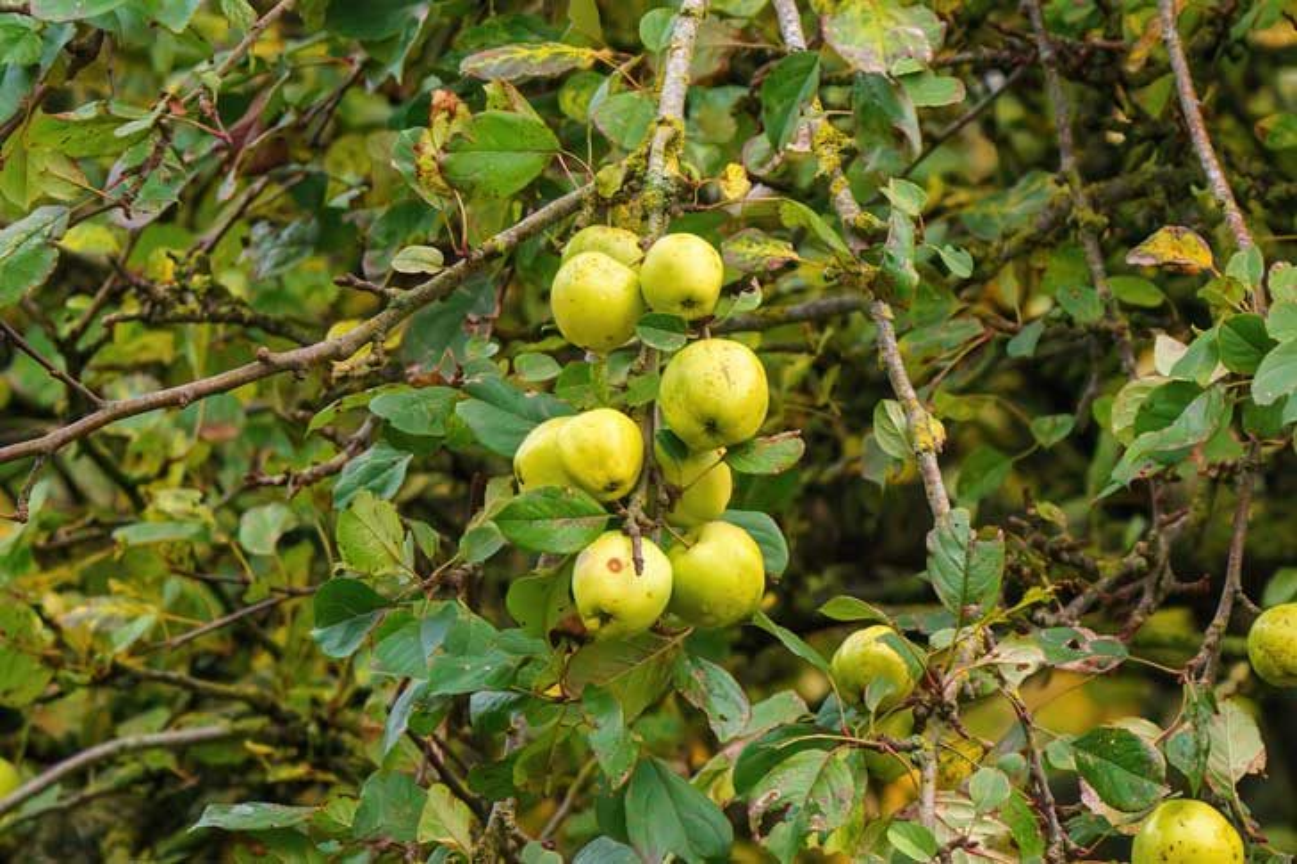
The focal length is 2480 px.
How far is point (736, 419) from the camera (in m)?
1.22
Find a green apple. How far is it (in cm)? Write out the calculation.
Location: (715, 394)
Edges: (679, 437), (750, 350)
Size in the image = √((750 − 679)² + (437 − 350)²) = 112 px
Real size ≈ 5.6 cm
Distance from the camera = focal length × real size ÷ size in the image = 2480 × 5.6 ÷ 112 = 124.0 cm
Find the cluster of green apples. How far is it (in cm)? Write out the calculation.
Location: (617, 444)
Edges: (631, 234), (670, 611)
Size in the image = √((670 − 631)² + (611 − 234)²) = 379 px
Real size ≈ 18.9 cm
Distance from the camera = focal length × real size ÷ size in the image = 2480 × 18.9 ÷ 379 = 123.7 cm
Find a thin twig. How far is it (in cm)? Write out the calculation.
Location: (1231, 574)
Edges: (1205, 684), (1258, 444)
Size in the image = √((1258 − 1205)² + (684 − 444)²) = 246 px
Real size ≈ 14.0 cm
Distance from the camera = focal length × real size ÷ size in the image = 2480 × 14.0 ÷ 246 = 141.1 cm
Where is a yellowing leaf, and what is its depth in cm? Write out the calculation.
Location: (1173, 250)
Edges: (1132, 250), (1210, 253)
Size in the image = √((1210 − 1132)² + (253 − 250)²) = 78 px
Real size ≈ 4.8 cm
Distance from the camera = focal length × real size ÷ size in the image = 2480 × 4.8 ÷ 78 = 152.6 cm
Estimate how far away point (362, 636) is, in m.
1.35
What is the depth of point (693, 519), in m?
1.26
